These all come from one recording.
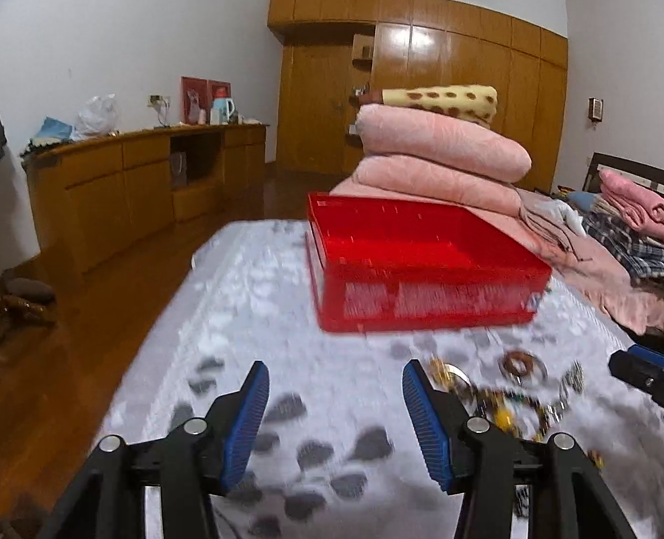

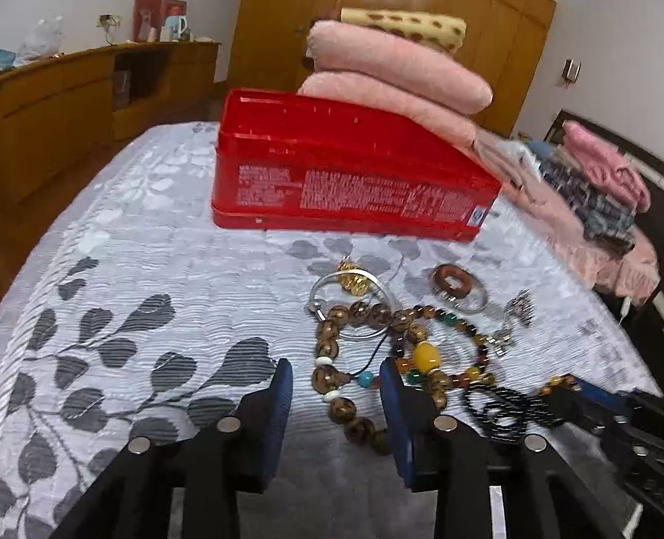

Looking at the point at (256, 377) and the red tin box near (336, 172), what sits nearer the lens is the point at (256, 377).
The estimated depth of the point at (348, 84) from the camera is 34.3in.
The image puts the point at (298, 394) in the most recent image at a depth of 5.0in.
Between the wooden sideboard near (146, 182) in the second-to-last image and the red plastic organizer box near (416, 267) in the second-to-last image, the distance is 67.0in.
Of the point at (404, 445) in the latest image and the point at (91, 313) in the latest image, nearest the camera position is the point at (404, 445) in the latest image.
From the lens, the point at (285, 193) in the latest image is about 7.9in away.
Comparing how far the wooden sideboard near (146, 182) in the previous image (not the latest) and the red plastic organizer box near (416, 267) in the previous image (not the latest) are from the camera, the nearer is the red plastic organizer box.
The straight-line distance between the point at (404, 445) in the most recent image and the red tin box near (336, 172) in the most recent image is 6.8in.
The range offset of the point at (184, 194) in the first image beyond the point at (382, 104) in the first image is 30.2in.
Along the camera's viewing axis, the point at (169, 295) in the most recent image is 5.9in out.
